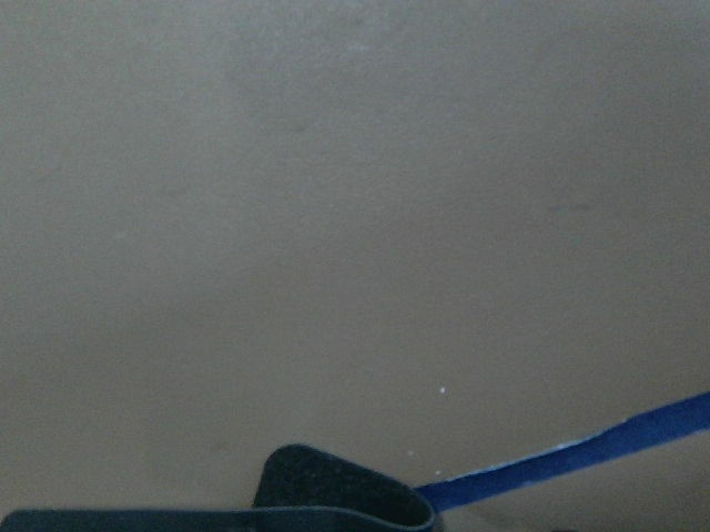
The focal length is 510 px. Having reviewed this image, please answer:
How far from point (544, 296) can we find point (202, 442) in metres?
0.114

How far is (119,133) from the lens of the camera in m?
0.157

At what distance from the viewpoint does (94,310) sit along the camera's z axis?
0.164m

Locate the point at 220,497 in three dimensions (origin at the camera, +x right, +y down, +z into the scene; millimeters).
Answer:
(-44, 75, 164)

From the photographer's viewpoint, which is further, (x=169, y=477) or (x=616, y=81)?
(x=169, y=477)

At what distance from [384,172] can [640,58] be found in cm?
7.3

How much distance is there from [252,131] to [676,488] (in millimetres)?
157

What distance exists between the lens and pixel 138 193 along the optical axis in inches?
6.22

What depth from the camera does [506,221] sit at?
14.3 cm

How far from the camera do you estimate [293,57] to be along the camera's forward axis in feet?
0.482

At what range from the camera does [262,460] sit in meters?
0.161

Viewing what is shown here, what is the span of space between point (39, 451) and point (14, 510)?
0.082 ft

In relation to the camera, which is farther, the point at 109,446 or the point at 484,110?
the point at 109,446

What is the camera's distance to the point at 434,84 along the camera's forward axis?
0.142 meters

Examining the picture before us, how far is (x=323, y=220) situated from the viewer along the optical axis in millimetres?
150

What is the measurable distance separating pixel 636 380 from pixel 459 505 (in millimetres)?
62

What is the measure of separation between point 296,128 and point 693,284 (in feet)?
0.385

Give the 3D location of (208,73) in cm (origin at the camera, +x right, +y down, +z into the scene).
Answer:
(-4.4, -5.6, 15.1)

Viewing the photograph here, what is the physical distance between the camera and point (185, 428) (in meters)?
0.163

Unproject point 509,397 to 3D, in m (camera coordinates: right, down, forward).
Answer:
(0.044, 0.038, 0.148)
